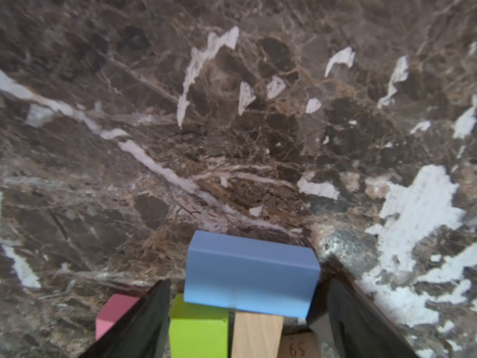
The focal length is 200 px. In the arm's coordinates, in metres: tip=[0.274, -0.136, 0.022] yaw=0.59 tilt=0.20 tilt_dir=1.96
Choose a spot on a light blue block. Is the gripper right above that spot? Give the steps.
Light blue block: at (244, 274)
Spot straight below the gripper: (249, 291)
Gap right in the picture ≈ -0.002 m
Gap up in the picture ≈ 0.011 m
Picture right, in the arm's axes = (cos(yaw), sin(yaw)) = (cos(0.59), sin(0.59)) = (0.831, 0.556)
Picture up, in the arm's axes = (-sin(yaw), cos(yaw)) = (-0.556, 0.831)
Move = gap right × picture right + gap up × picture up = -0.002 × (0.831, 0.556) + 0.011 × (-0.556, 0.831) = (-0.008, 0.008) m
Target = tip + move = (0.274, -0.136) + (-0.008, 0.008) = (0.266, -0.128) m
Distance to move = √((-0.008)² + 0.008²) = 0.011 m
Lined up (within 0.02 m)? 0.011 < 0.02, so yes
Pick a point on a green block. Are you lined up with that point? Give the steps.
Green block: at (198, 322)
Spot straight below the gripper: (249, 291)
Gap right in the picture ≈ -0.026 m
Gap up in the picture ≈ -0.017 m
Picture right, in the arm's axes = (cos(yaw), sin(yaw)) = (cos(0.59), sin(0.59)) = (0.831, 0.556)
Picture up, in the arm's axes = (-sin(yaw), cos(yaw)) = (-0.556, 0.831)
Move = gap right × picture right + gap up × picture up = -0.026 × (0.831, 0.556) + (-0.017) × (-0.556, 0.831) = (-0.012, -0.029) m
Target = tip + move = (0.274, -0.136) + (-0.012, -0.029) = (0.262, -0.165) m
Distance to move = √((-0.012)² + (-0.029)²) = 0.031 m
Lined up (within 0.02 m)? 0.031 ≥ 0.02, so no
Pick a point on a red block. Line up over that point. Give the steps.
Red block: at (119, 303)
Spot straight below the gripper: (249, 291)
Gap right in the picture ≈ -0.069 m
Gap up in the picture ≈ -0.015 m
Picture right, in the arm's axes = (cos(yaw), sin(yaw)) = (cos(0.59), sin(0.59)) = (0.831, 0.556)
Picture up, in the arm's axes = (-sin(yaw), cos(yaw)) = (-0.556, 0.831)
Move = gap right × picture right + gap up × picture up = -0.069 × (0.831, 0.556) + (-0.015) × (-0.556, 0.831) = (-0.049, -0.051) m
Target = tip + move = (0.274, -0.136) + (-0.049, -0.051) = (0.225, -0.187) m
Distance to move = √((-0.049)² + (-0.051)²) = 0.071 m
Lined up before moving (within 0.02 m)? 0.071 ≥ 0.02, so no
